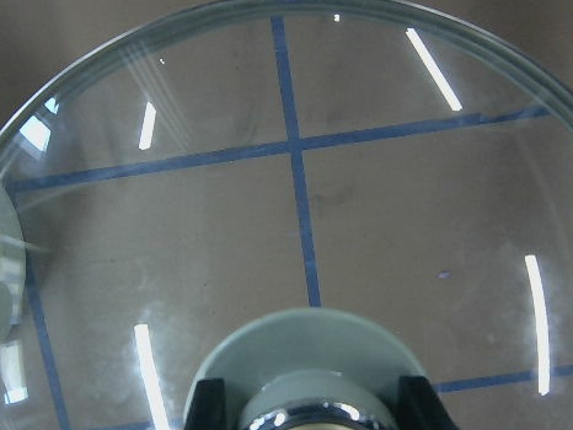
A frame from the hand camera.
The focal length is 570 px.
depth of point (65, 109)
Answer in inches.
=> 7.5 in
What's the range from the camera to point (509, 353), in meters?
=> 0.519 m
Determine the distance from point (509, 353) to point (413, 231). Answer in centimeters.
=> 14.6 cm
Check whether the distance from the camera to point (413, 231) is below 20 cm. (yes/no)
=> no
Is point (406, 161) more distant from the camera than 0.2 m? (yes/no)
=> yes
